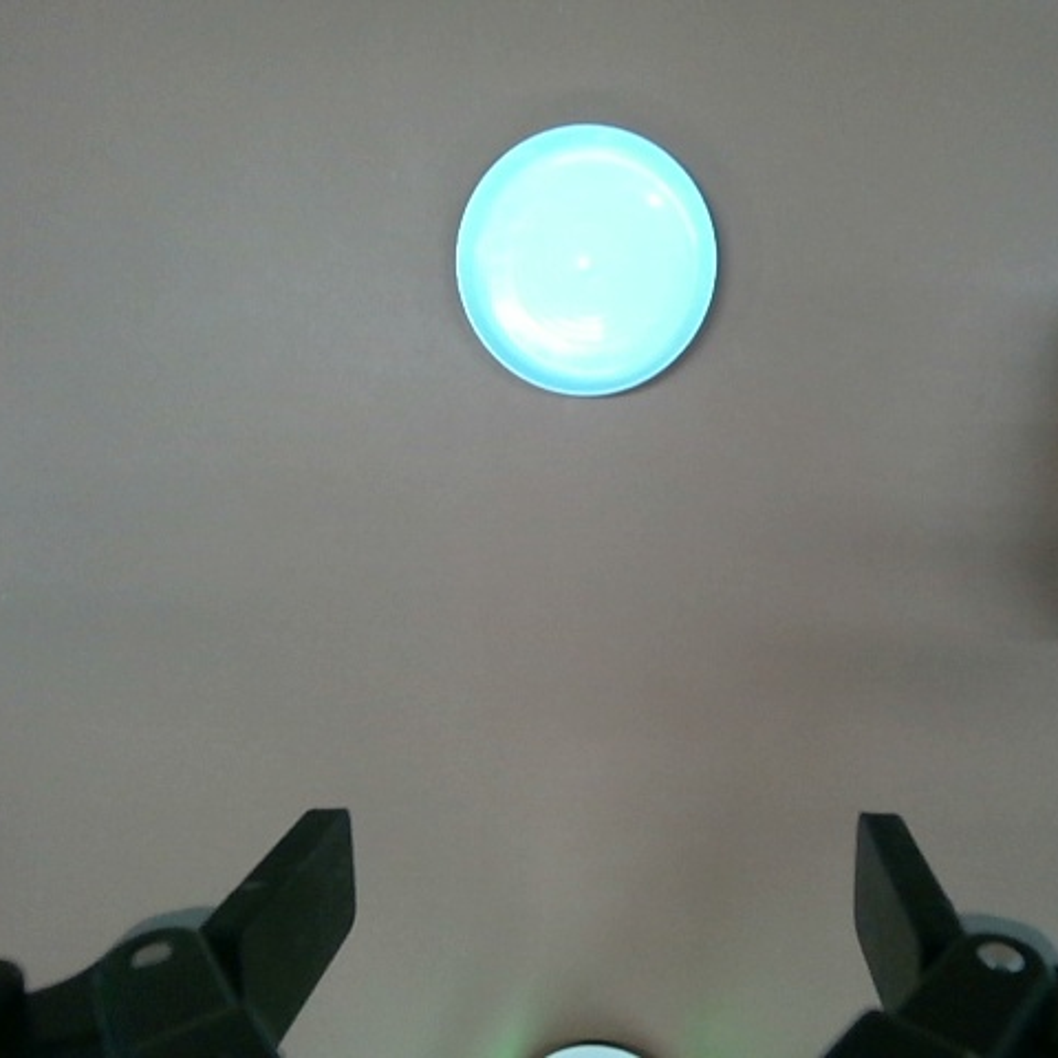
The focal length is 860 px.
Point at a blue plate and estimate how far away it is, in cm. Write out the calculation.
Pixel: (587, 263)
Opposite edges: (586, 124), (586, 395)
Span in pixels = 395 - 124 = 271 px
Real span ~ 18.8 cm
Distance from the camera = focal length * real span / span in pixels = 860 * 18.8 / 271 = 59.7 cm
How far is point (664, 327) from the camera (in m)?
0.618
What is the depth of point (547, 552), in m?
0.656
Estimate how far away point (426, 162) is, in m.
0.618
